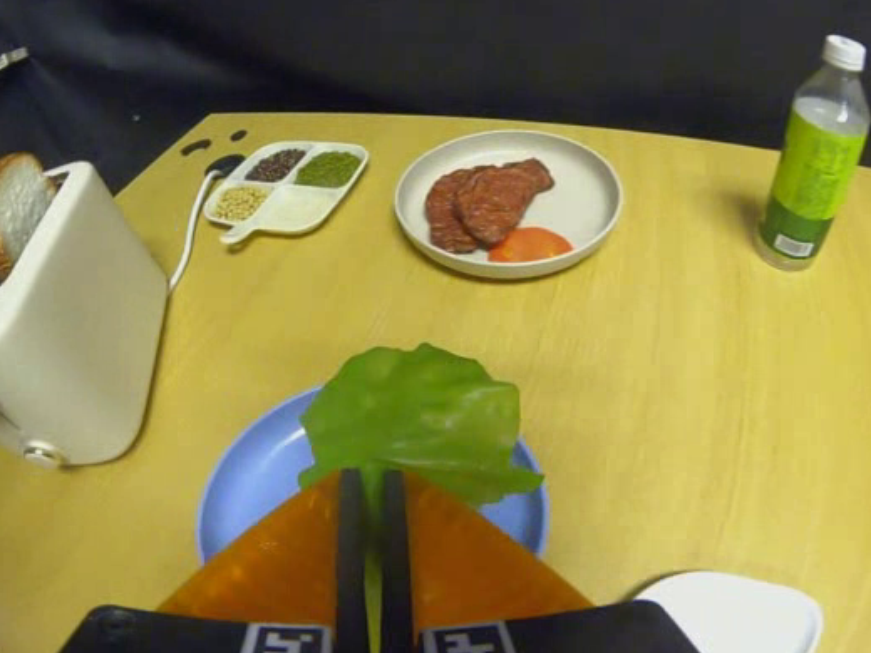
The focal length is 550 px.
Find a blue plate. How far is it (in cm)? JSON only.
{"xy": [257, 479], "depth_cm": 30.7}
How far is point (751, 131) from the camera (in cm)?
52.5
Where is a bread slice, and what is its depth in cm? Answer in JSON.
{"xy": [10, 203], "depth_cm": 30.6}
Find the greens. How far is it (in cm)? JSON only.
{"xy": [419, 421], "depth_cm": 15.9}
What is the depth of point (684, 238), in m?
0.410
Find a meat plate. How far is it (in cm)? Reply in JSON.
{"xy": [583, 203], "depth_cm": 46.0}
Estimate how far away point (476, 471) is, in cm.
15.3
